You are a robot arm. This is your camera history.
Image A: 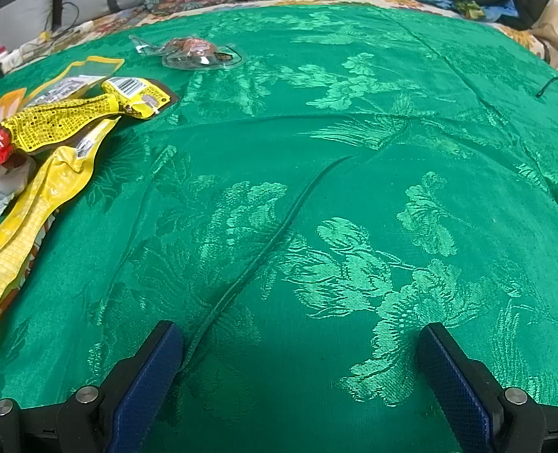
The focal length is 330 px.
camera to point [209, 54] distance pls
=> The depth is 25.8 cm.
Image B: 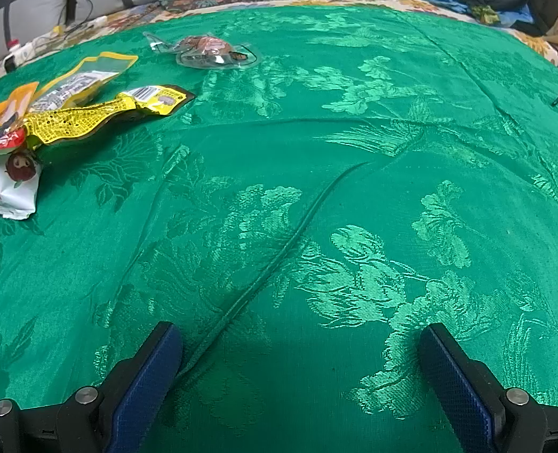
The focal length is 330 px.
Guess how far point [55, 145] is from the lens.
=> Roughly 21.2 cm.
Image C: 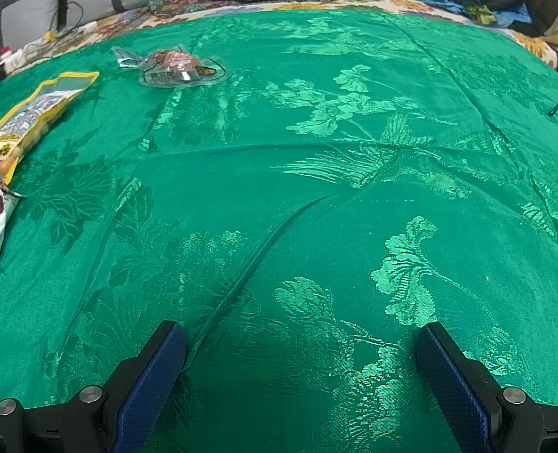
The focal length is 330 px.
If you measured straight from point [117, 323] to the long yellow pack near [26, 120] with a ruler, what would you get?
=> They're about 22.0 cm apart.
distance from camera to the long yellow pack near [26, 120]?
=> It's 21.0 cm away.
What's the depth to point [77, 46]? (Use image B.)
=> 42.6 cm, roughly.
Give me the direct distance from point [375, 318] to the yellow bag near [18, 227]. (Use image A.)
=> Best guess: 17.7 cm.
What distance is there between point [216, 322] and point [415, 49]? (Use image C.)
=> They're about 32.8 cm apart.
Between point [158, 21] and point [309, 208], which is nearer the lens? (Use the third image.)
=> Point [309, 208] is nearer the lens.
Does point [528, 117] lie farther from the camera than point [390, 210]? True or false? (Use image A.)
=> true
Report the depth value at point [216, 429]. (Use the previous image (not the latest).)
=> Close to 9.3 cm.
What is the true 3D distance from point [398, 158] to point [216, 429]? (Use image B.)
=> Roughly 15.8 cm in a straight line.
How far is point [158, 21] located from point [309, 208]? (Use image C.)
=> roughly 83.9 cm
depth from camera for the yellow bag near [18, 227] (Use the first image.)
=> It's roughly 13.3 cm from the lens.
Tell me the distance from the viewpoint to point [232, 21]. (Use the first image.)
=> It's about 37.6 cm away.
